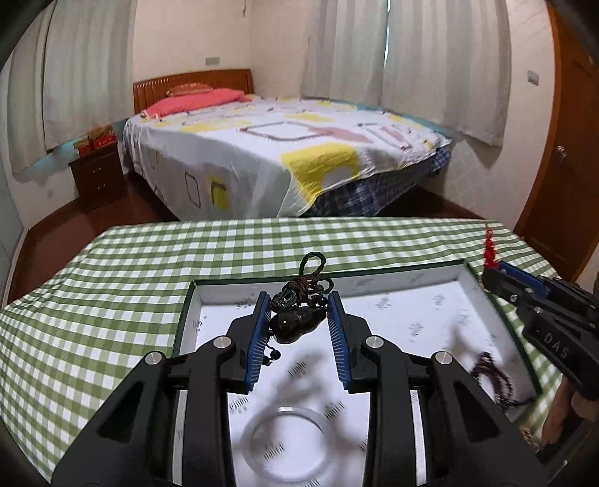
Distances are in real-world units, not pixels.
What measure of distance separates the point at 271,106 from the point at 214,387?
1.508 metres

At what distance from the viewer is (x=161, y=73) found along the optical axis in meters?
1.470

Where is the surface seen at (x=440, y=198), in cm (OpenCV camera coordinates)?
(105.4, -32.5, 147.8)

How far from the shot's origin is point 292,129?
2.012 ft

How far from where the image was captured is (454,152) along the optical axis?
1247mm

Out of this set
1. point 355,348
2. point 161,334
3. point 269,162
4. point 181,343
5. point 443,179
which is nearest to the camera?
point 355,348

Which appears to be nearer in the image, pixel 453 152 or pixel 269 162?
pixel 269 162

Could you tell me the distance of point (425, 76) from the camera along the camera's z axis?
3.463 ft

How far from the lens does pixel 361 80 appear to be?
4.516 feet

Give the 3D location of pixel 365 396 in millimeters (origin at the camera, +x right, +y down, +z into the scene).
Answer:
(55, 130, 157)

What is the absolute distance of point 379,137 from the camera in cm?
76.0

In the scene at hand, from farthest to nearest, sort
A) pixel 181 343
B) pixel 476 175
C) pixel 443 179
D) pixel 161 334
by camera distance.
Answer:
1. pixel 443 179
2. pixel 476 175
3. pixel 161 334
4. pixel 181 343

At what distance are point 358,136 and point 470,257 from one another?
1.652 ft

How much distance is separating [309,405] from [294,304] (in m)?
0.103

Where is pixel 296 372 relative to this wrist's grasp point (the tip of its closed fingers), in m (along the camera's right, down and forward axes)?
(-0.003, 0.078, 0.045)

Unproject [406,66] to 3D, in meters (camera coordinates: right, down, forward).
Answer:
(0.732, -1.201, 1.113)

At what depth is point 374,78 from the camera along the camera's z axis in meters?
1.313

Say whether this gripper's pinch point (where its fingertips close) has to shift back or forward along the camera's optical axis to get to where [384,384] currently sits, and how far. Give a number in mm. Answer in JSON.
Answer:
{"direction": "back", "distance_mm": 76}

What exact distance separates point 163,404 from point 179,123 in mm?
1119

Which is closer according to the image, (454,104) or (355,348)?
(355,348)

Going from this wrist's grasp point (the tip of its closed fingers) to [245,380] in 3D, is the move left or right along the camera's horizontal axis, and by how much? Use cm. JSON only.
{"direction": "left", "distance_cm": 1.7}

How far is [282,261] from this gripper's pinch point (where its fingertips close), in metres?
0.182

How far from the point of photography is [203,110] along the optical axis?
4.456 feet

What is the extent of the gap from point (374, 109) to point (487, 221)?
1.415 meters

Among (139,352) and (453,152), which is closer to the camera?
(139,352)

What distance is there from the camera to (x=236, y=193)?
0.497 metres

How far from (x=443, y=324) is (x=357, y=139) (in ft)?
1.783
